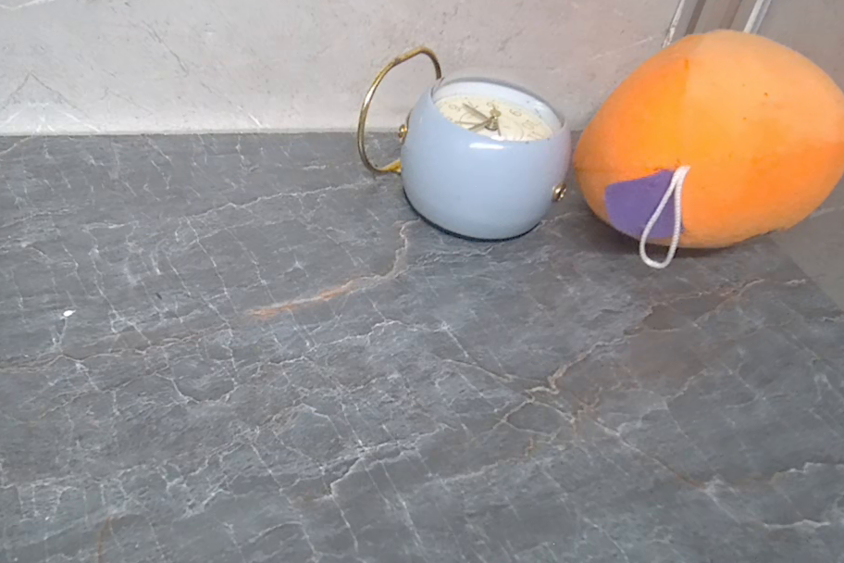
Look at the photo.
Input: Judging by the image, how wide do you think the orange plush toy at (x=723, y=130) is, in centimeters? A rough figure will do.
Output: 10 centimeters
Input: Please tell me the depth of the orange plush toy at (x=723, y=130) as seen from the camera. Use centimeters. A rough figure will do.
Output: 27 centimeters
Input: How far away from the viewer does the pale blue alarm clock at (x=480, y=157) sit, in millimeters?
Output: 302 millimeters
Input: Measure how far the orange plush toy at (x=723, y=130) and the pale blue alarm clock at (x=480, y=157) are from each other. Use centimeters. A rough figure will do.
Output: 10 centimeters
